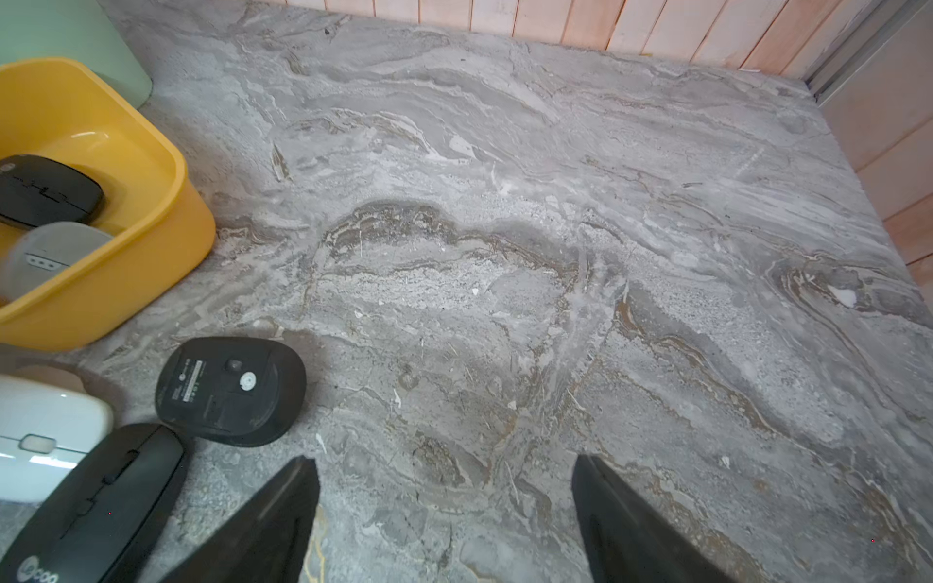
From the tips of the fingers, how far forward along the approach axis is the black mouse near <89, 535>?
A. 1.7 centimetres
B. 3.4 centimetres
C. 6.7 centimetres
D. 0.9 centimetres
B
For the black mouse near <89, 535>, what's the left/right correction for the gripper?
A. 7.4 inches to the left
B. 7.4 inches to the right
A
